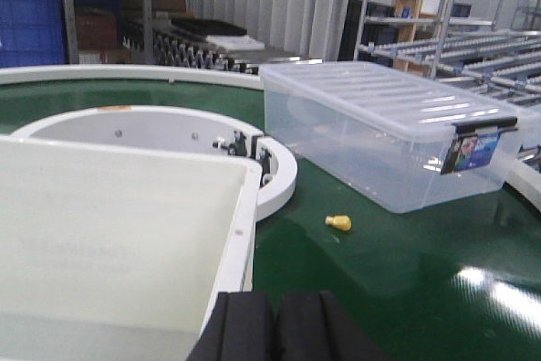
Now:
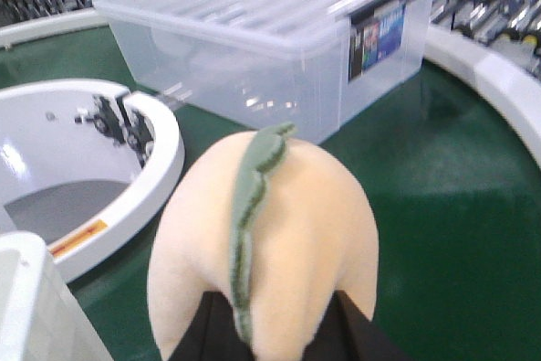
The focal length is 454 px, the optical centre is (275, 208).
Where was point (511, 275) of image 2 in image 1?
[538, 341]
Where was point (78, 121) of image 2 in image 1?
[215, 145]
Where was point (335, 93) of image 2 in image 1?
[427, 179]
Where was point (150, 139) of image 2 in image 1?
[268, 172]
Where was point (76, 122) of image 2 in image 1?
[213, 146]
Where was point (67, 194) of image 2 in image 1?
hidden
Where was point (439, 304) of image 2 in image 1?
[474, 340]
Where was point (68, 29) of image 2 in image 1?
[220, 83]
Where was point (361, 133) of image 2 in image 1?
[439, 217]
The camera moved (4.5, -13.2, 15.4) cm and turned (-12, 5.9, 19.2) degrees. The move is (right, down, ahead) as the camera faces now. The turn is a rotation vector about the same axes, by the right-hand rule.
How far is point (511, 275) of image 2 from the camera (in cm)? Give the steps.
Same point in image 1: (538, 341)
Lens distortion: small
Without the rotation = (538, 341) rotated by (12, -5.9, -19.2) degrees = (487, 161)
Parallax in y = 161 - 275 = -114 px
Pixels from centre = 161 - 208 = -47 px
Depth = (focal length * move down - pixels from centre * move ahead) / parallax = (454 * (-13.2) - (-47) * 15.4) / (-114) = (-5992.8 - (-723.8)) / (-114) = -5269 / (-114) = 46.2 cm
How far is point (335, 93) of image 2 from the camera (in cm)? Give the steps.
Same point in image 1: (427, 179)
Lens distortion: small
Without the rotation = (427, 179) rotated by (12, -5.9, -19.2) degrees = (349, 42)
Parallax in y = 42 - 93 = -51 px
Pixels from centre = 42 - 208 = -166 px
Depth = (focal length * move down - pixels from centre * move ahead) / parallax = (454 * (-13.2) - (-166) * 15.4) / (-51) = (-5992.8 - (-2556.4)) / (-51) = -3436.4 / (-51) = 67.4 cm
